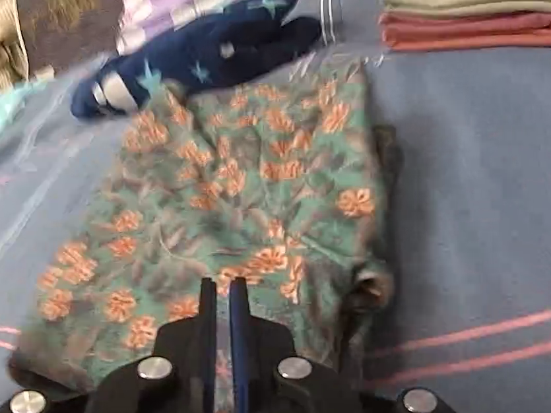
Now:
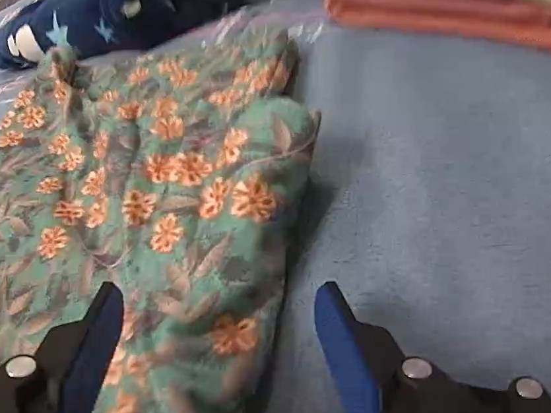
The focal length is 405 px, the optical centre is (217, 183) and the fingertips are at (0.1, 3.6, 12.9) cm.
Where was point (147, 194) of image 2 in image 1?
[279, 165]
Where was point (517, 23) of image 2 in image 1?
[526, 29]
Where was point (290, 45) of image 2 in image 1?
[362, 69]
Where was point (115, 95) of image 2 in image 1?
[222, 117]
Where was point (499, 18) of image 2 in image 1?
[514, 28]
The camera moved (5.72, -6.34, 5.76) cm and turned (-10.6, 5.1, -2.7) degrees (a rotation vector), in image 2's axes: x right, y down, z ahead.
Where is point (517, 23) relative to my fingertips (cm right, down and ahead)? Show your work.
In image 1: (526, 29)
Lens distortion: too large to triangulate
Estimated depth ≈ 18.3 cm
Right of the camera ≈ 18.4 cm
Down from the camera ≈ -9.8 cm
Offset = (right, down, depth) − fingertips = (18.4, -9.8, 18.3) − (0.1, 3.6, 12.9) = (18.3, -13.4, 5.4) cm
If I closed now, would that point be between the fingertips? no
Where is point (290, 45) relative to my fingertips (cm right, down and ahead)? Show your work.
In image 1: (362, 69)
Lens distortion: too large to triangulate
Estimated depth ≈ 26.6 cm
Right of the camera ≈ 5.1 cm
Down from the camera ≈ -9.5 cm
Offset = (right, down, depth) − fingertips = (5.1, -9.5, 26.6) − (0.1, 3.6, 12.9) = (5.0, -13.1, 13.7) cm
If I closed now, would that point be between the fingertips? no
